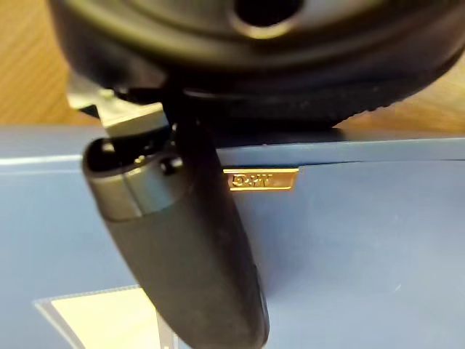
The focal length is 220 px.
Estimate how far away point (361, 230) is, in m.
0.118
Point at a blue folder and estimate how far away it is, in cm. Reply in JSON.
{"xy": [349, 248], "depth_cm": 12.4}
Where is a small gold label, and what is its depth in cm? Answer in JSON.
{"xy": [261, 179], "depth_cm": 8.1}
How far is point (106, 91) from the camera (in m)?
0.061
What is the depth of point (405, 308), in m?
0.163
